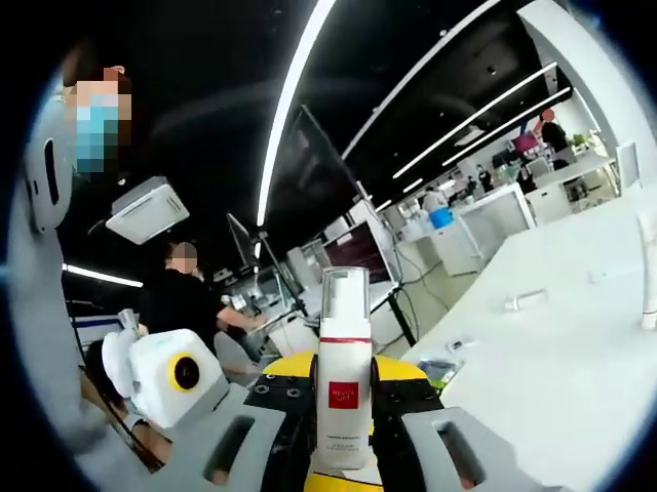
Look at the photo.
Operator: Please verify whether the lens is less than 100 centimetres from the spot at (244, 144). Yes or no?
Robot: no
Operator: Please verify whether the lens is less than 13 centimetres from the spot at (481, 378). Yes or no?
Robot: no
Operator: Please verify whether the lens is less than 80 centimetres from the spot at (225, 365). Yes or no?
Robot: no
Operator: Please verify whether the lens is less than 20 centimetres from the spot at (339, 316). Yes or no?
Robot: yes
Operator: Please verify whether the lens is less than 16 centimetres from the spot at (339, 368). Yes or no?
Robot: yes
